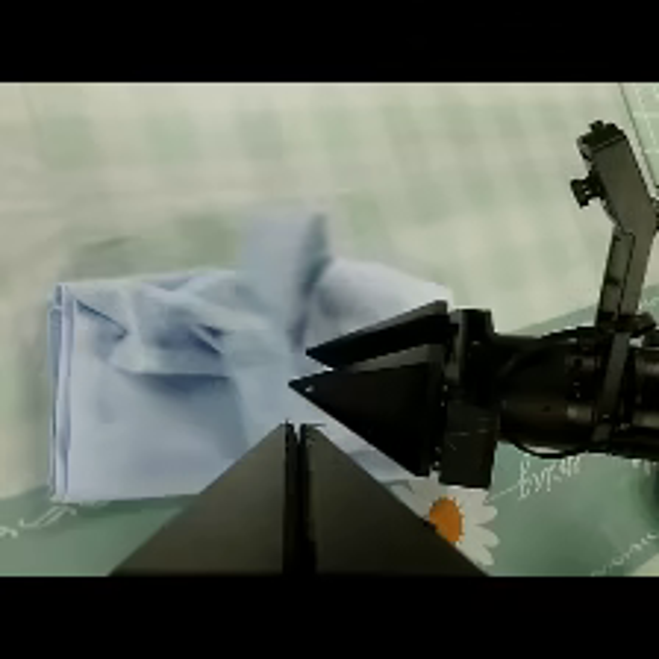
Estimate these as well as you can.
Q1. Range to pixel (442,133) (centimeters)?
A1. Around 66.8 cm.

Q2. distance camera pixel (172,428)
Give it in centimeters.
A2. Around 46.1 cm.

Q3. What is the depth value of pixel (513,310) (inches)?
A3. Around 26.4 in.

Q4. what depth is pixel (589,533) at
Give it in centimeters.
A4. Around 65.8 cm.

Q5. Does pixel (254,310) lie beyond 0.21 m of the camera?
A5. Yes.

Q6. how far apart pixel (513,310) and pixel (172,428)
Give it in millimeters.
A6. Around 363 mm.

